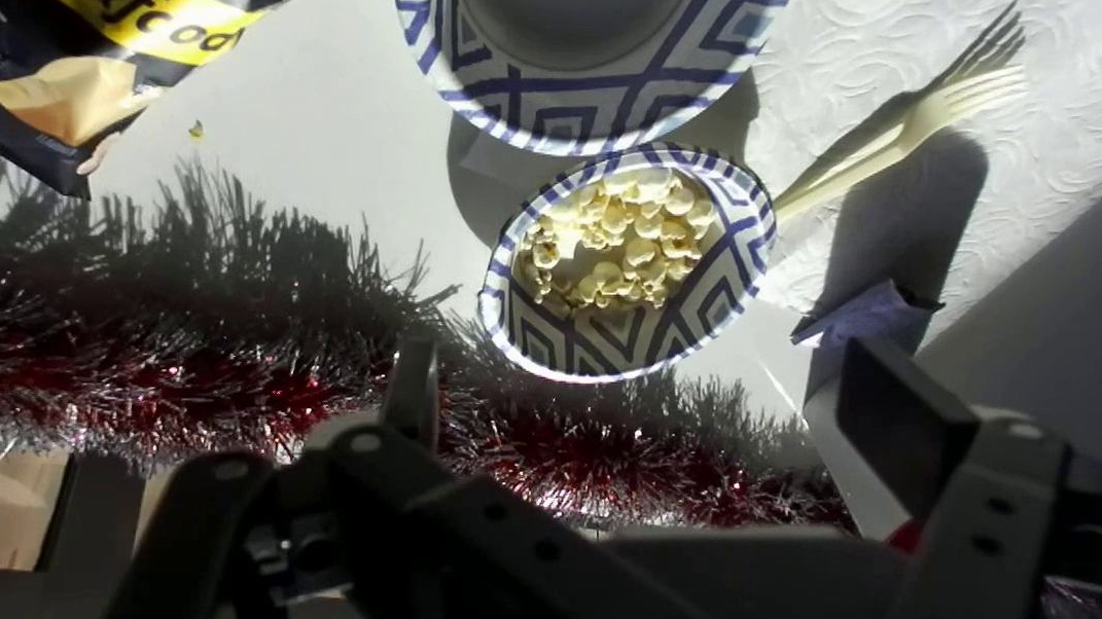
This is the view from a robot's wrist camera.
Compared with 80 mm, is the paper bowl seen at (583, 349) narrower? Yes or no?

no

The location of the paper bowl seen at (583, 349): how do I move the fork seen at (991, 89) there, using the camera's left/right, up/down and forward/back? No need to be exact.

193 mm to the left, then 129 mm down, then 35 mm forward

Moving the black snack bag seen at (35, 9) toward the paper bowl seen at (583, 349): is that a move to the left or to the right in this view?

right

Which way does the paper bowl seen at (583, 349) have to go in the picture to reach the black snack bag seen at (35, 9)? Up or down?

up

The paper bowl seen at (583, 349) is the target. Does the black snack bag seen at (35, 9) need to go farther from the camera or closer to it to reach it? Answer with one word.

farther

